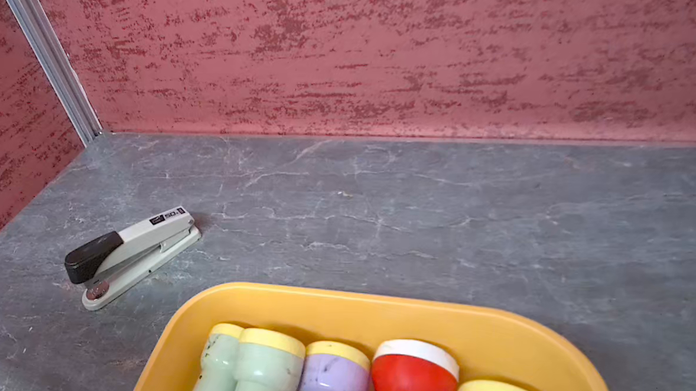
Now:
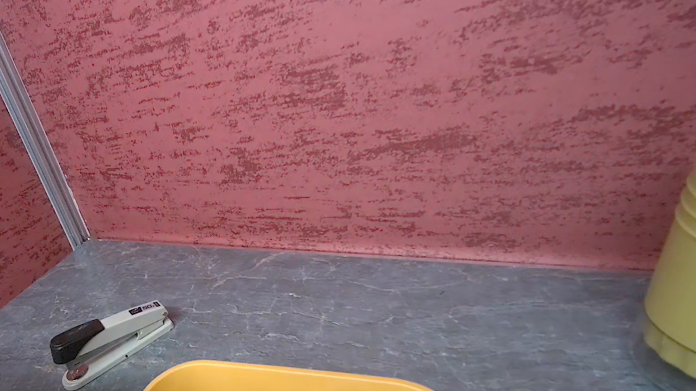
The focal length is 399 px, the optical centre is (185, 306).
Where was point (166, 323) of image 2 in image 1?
[193, 233]
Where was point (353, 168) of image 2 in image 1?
[432, 18]
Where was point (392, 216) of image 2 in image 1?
[478, 84]
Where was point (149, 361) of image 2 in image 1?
[175, 276]
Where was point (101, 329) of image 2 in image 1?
[119, 243]
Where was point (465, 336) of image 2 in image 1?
[566, 242]
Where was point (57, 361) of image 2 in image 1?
[73, 280]
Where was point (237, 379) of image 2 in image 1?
[280, 304]
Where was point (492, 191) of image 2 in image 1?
[632, 38]
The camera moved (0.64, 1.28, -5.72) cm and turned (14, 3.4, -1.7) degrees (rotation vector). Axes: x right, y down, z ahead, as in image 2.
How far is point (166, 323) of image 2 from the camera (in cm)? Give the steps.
Same point in image 1: (193, 233)
Lens distortion: small
Without the rotation = (193, 233) rotated by (-14, -3.4, 1.7) degrees = (170, 331)
Shift in y = 331 - 323 = 8 px, too small to triangulate
Depth ≈ 51.7 cm
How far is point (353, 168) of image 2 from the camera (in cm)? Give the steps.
Same point in image 1: (432, 18)
Lens distortion: small, but non-square pixels can throw off triangulation
Depth ≈ 49.3 cm
